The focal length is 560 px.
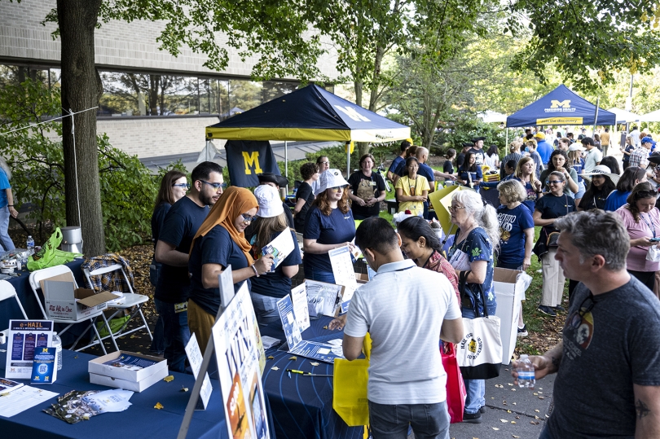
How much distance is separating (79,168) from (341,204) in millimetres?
3685

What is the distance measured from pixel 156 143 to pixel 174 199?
37.1 feet

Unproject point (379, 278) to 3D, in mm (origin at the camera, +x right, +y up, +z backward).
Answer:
(236, -288, -2780)

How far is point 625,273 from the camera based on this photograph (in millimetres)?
2218

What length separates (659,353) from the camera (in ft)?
6.73

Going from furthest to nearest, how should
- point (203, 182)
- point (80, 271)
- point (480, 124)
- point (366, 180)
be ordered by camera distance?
point (480, 124) → point (366, 180) → point (80, 271) → point (203, 182)

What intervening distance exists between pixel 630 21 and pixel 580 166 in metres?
7.69

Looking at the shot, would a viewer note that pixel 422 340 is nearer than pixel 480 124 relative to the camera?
Yes

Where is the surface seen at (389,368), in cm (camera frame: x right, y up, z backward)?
(28, -72, -278)

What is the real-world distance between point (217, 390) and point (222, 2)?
7.62 metres

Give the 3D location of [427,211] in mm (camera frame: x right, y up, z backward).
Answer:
(1745, 153, -10343)

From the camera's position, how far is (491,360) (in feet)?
12.7

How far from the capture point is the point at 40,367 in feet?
9.91

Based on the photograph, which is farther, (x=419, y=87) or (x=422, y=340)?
(x=419, y=87)

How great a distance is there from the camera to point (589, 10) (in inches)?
308

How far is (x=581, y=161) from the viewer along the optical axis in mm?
16402

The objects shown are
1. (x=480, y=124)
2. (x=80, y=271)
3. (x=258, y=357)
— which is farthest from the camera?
(x=480, y=124)

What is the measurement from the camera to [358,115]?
8.19 meters

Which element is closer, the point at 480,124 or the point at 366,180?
the point at 366,180

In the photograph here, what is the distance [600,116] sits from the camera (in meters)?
13.4

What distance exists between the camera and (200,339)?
369 centimetres

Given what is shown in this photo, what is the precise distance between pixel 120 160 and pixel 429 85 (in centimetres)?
1279

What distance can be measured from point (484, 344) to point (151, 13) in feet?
29.8
